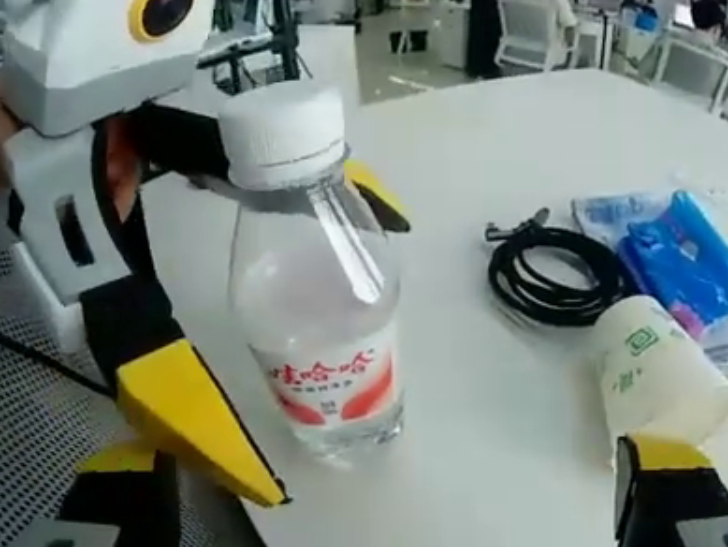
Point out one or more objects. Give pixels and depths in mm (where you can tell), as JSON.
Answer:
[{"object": "blue tissue pack", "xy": [693, 270], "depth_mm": 223}, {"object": "red label", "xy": [332, 386], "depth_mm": 127}, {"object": "coiled black cable", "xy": [554, 280]}, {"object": "paper cup", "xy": [655, 369], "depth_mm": 144}]

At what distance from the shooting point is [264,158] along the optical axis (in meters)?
0.09

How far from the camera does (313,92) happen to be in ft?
0.30

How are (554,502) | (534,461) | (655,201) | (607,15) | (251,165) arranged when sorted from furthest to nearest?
(607,15), (655,201), (534,461), (554,502), (251,165)

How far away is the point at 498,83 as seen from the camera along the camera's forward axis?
0.71 m

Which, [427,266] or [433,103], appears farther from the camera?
[433,103]

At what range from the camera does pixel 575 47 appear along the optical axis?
241.2 centimetres

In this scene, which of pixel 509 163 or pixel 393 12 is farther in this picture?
pixel 393 12

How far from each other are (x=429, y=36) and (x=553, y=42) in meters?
2.56

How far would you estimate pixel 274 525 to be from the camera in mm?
166

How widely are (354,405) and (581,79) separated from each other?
0.97 m

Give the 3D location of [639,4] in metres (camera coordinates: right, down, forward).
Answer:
(2.152, -2.184, 2.039)

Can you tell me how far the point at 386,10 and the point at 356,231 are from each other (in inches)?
236.46

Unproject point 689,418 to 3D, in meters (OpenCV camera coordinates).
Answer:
(0.152, 0.070, 0.131)

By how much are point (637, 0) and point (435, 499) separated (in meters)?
3.68

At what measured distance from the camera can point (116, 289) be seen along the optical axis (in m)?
0.09

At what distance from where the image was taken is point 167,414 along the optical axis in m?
0.08

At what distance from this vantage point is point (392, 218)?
18.7 cm
